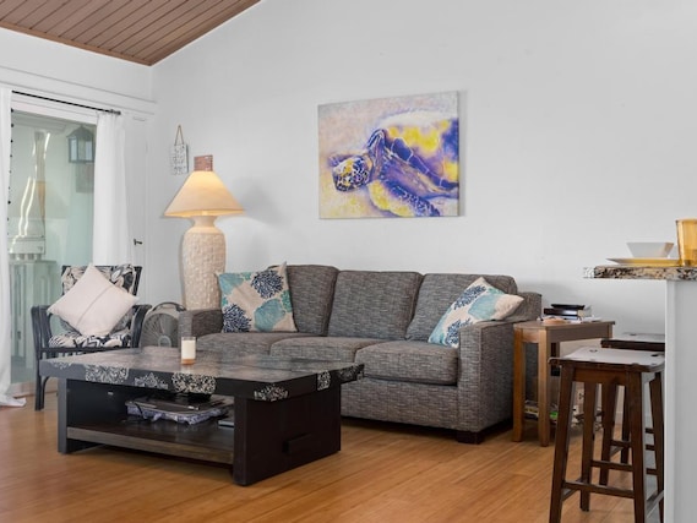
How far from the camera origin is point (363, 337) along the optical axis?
5.23 m

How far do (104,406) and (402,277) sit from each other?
1945 mm

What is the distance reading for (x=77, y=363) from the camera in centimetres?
399

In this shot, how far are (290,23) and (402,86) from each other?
1.04 metres

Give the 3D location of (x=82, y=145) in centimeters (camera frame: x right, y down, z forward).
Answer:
(-191, -83, 618)

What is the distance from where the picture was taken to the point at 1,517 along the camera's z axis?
10.2 feet

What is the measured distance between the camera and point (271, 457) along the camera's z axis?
11.9 ft

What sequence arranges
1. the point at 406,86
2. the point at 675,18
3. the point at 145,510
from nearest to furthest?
1. the point at 145,510
2. the point at 675,18
3. the point at 406,86

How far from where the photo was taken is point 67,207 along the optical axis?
6.07 metres

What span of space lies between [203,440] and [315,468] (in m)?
0.50

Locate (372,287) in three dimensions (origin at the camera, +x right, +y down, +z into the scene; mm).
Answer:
(152, 159, 5307)

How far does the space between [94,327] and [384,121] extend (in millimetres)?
2250

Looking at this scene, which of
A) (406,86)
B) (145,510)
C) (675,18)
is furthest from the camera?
(406,86)

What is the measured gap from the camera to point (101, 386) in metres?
4.20

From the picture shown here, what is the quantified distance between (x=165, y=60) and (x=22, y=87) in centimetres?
129

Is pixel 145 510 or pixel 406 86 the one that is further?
pixel 406 86

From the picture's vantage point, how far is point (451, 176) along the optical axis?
534 cm

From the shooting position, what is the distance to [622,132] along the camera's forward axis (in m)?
4.83

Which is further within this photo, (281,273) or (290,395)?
(281,273)

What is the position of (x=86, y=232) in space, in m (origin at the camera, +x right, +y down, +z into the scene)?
(-1.89, -0.21, 6.22)

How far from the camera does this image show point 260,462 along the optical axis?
3562mm

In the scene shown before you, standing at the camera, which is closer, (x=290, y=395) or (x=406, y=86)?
(x=290, y=395)

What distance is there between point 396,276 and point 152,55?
2.73m
